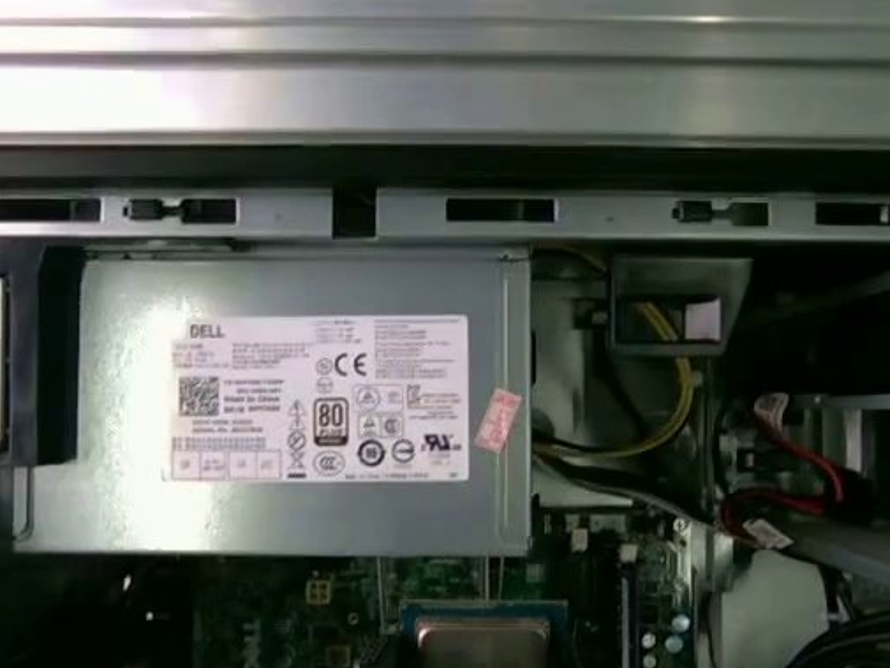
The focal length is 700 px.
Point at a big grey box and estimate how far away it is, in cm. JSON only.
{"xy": [117, 499], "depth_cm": 17.9}
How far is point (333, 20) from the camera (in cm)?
16.7
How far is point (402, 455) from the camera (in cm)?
18.0
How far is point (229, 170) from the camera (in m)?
0.168
